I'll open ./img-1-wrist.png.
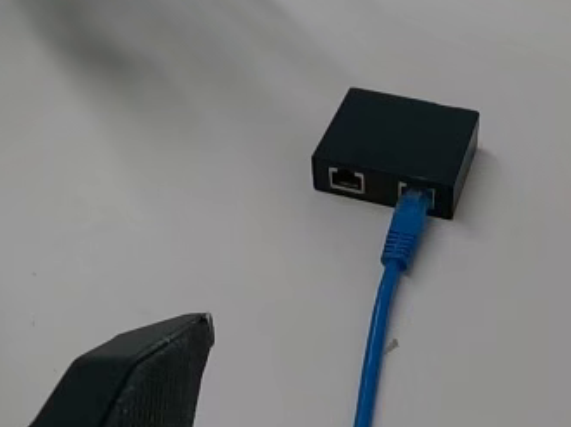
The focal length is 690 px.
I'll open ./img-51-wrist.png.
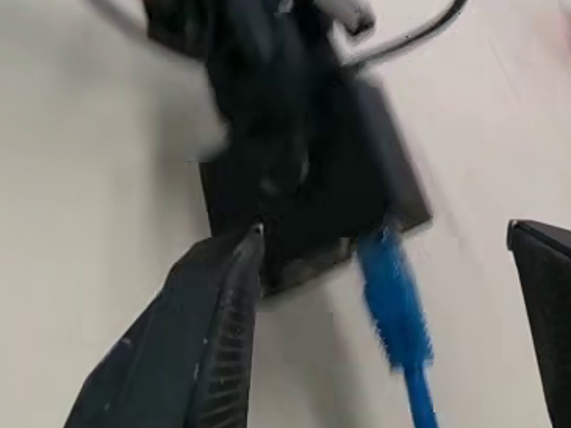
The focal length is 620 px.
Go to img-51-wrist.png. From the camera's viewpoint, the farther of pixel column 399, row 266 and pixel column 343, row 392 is pixel column 343, row 392.
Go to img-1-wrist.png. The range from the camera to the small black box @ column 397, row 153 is 25.2 cm.
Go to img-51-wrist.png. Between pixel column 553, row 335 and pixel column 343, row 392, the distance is 14.1 cm.
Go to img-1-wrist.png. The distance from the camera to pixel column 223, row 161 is 28.0 cm.
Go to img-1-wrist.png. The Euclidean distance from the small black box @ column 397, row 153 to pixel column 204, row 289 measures 8.5 cm.
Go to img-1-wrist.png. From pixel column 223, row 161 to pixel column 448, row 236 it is 9.5 cm.
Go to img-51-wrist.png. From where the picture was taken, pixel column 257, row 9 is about 17.8 cm away.
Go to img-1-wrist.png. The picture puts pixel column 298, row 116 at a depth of 29.5 cm.
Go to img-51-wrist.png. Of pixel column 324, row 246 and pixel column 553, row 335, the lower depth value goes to pixel column 553, row 335.
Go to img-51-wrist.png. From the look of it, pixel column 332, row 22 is 21.5 cm from the camera.
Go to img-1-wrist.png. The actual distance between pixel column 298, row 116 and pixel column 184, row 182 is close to 5.8 cm.
